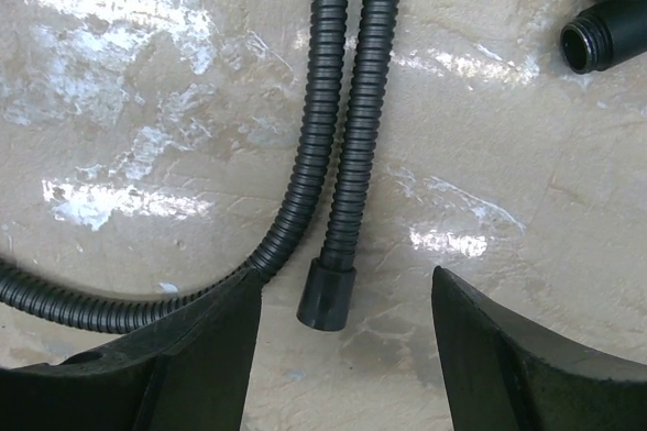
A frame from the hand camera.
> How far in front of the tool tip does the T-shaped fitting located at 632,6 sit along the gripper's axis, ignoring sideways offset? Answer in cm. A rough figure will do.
7
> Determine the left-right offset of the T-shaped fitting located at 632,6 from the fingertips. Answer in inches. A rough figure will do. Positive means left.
-4
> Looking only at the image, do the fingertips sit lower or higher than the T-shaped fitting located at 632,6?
lower
